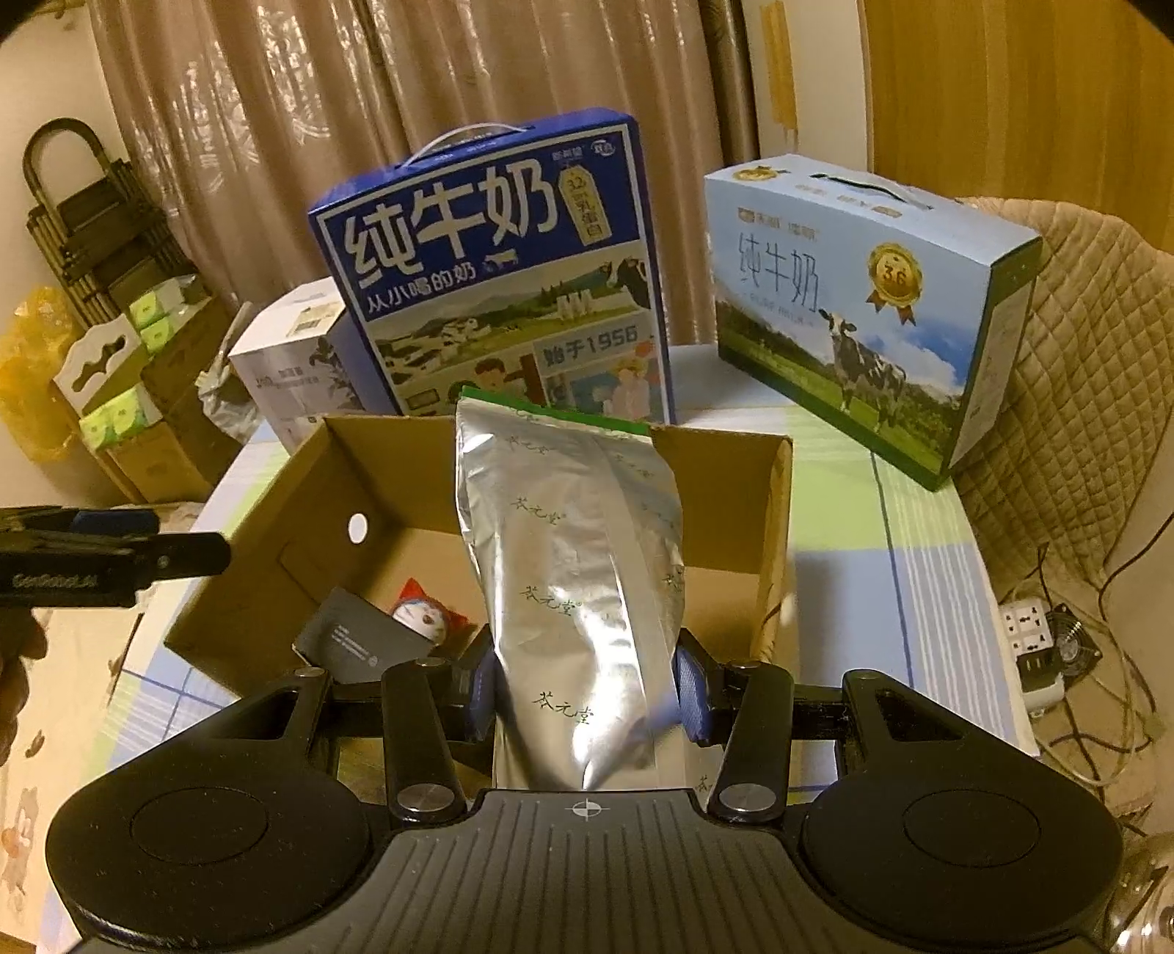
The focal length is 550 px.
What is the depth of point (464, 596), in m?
0.407
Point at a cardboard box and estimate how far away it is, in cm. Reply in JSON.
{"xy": [381, 468], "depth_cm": 40.8}
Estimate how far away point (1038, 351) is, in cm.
41.7
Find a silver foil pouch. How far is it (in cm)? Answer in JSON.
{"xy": [569, 511], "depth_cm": 14.2}
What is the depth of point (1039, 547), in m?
0.584
